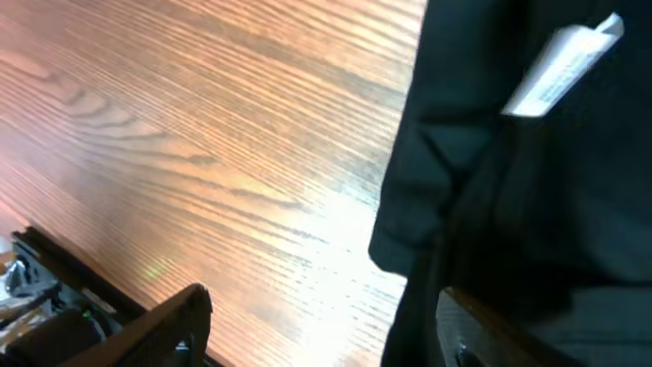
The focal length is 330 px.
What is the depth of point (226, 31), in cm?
20.8
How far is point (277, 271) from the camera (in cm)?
25.2
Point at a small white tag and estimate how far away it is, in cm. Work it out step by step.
Location: (546, 80)
Opposite edges: (544, 48), (577, 80)
Span in the image = √((577 - 544)² + (80 - 48)²) = 46 px
True span ≈ 1.9 cm
Depth = focal length · true span / span in the image = 330 · 1.9 / 46 = 13.6 cm
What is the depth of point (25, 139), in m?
0.341
